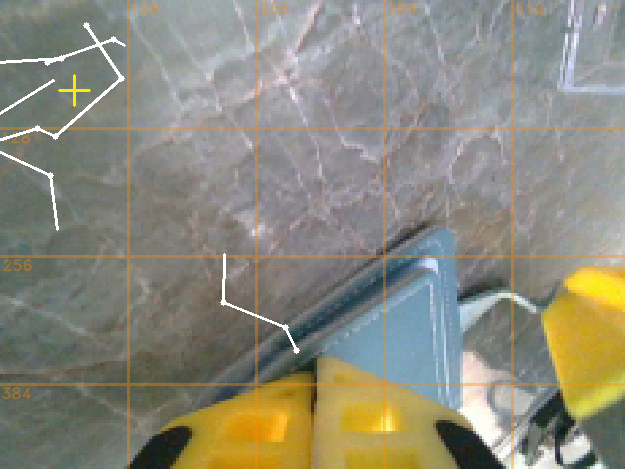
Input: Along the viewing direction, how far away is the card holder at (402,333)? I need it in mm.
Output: 109 mm.
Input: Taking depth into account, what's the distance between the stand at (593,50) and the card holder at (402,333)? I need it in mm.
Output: 110 mm.
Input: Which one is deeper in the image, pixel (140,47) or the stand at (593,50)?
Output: The stand at (593,50).
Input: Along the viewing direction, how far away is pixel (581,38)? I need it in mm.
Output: 116 mm.
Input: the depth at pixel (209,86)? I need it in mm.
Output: 62 mm.
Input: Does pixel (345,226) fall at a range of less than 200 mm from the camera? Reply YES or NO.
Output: YES.
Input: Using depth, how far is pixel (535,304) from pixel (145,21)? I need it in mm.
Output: 189 mm.
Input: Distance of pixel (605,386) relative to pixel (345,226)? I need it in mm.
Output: 99 mm.
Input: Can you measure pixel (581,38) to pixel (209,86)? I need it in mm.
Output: 119 mm.
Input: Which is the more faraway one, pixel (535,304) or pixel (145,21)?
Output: Pixel (535,304).
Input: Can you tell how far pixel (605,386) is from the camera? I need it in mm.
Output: 117 mm.
